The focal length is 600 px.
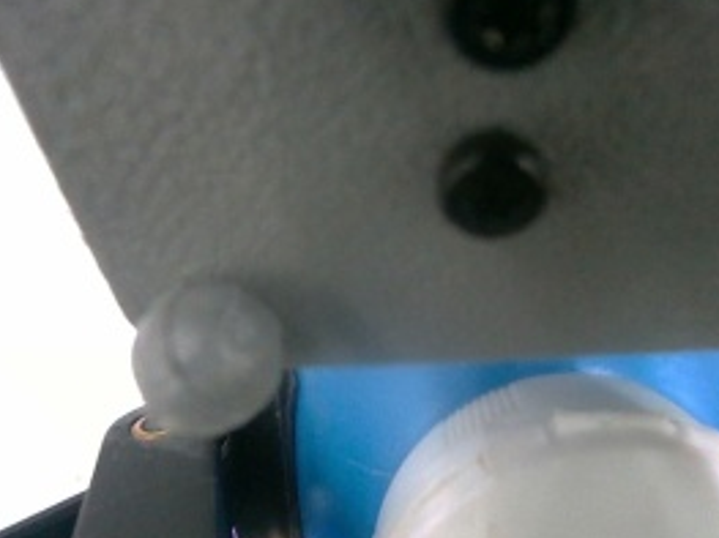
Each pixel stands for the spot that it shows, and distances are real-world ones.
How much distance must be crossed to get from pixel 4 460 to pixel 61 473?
0.03 meters

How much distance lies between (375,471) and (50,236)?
281mm

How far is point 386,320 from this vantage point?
4.9 centimetres

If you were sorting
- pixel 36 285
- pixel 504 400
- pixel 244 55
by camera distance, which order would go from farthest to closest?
pixel 36 285, pixel 504 400, pixel 244 55

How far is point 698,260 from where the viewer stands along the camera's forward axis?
4.3 cm

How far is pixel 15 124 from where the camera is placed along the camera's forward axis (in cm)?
30.0

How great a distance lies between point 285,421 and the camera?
7.8 centimetres

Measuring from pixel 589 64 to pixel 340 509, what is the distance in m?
0.06

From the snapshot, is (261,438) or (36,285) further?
(36,285)

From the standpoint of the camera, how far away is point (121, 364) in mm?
317

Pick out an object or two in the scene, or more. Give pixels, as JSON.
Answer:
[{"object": "small clear knob", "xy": [206, 356]}]

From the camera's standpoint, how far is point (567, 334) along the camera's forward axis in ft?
0.16

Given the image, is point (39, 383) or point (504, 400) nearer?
point (504, 400)

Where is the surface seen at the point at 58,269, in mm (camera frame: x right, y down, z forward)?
(-144, 0, 310)

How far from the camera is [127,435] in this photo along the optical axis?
0.241 ft

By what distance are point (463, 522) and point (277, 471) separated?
34 mm

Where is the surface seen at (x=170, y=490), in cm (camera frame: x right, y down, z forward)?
(-1.9, 2.3, 6.4)

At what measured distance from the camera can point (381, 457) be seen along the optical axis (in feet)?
0.23
